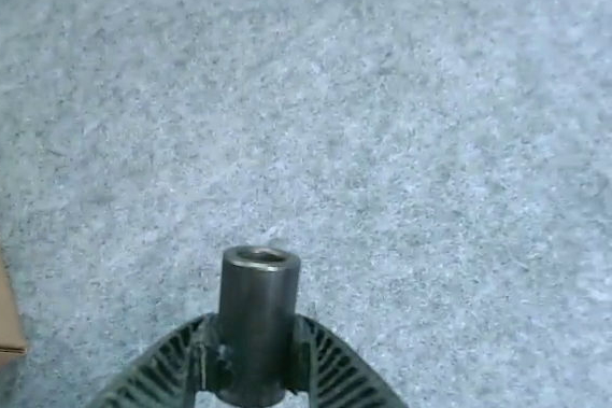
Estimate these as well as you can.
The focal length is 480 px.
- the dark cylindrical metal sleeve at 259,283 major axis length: 1.6 inches
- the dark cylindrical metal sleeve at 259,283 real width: 0.7 inches
